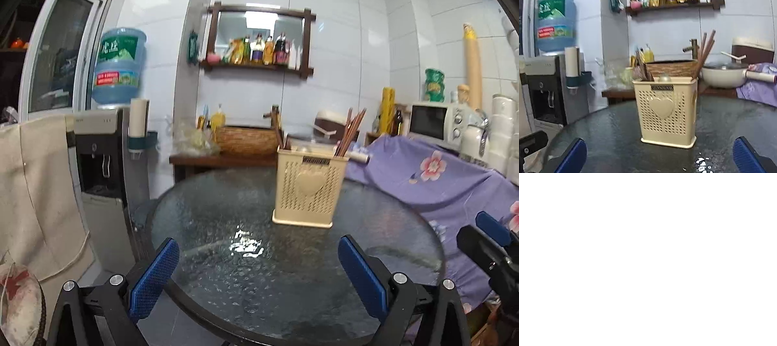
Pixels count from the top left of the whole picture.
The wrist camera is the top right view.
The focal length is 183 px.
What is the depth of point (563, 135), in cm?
49.8
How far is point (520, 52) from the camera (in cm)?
101.1
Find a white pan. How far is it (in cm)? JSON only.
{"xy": [724, 76], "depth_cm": 92.1}
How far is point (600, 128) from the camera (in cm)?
55.6
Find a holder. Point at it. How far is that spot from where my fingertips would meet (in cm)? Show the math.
Where the fingertips would meet: at (660, 135), depth ≈ 12.9 cm
Holder: at (666, 112), depth ≈ 40.9 cm
Forward = object depth - fingertip depth = 40.9 - 12.9 = 28.0 cm
Right of the fingertips ≈ 1.7 cm
Down from the fingertips ≈ 2.4 cm
Distance = sqrt(forward^2 + right^2 + down^2) = sqrt(28.0^2 + 1.7^2 + 2.4^2) = 28.2 cm
